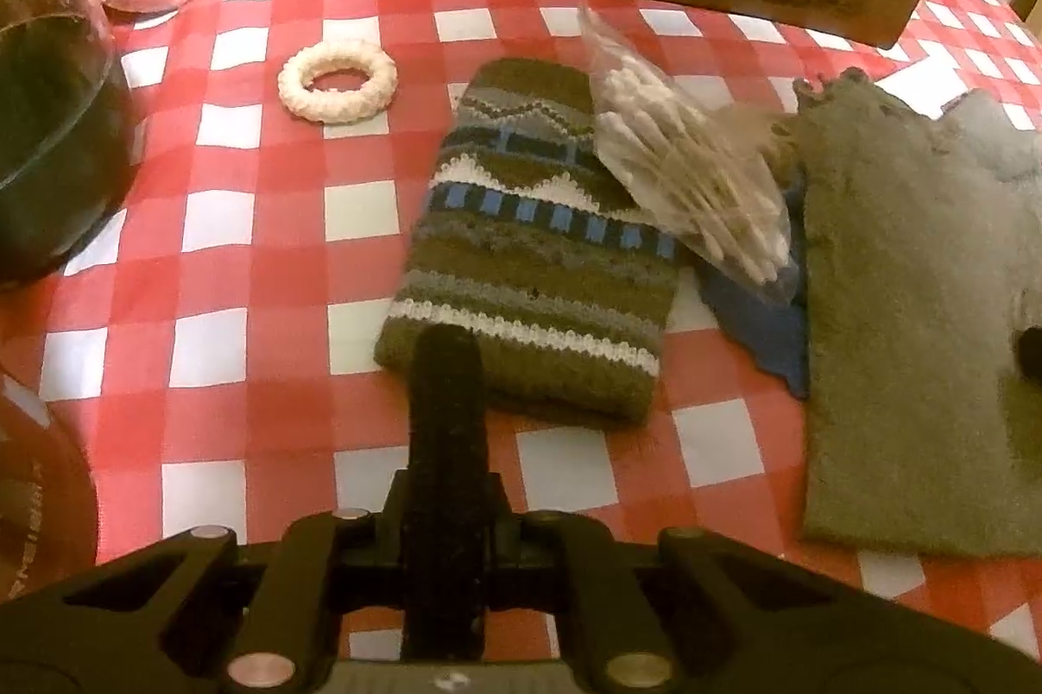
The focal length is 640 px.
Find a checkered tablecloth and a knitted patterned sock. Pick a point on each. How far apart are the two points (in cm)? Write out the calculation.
Checkered tablecloth: pixel (264, 263), depth ≈ 22.3 cm
Knitted patterned sock: pixel (531, 263), depth ≈ 20.3 cm
Offset in the image plane ≈ 9.2 cm
Depth offset = 22.3 - 20.3 = 2.0 cm
Distance = √(offset in the image plane² + depth offset²) = √(9.2² + 2.0²) = 9.4 cm
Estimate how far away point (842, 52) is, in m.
0.295
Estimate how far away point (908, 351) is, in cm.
18.6
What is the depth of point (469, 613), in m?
0.089
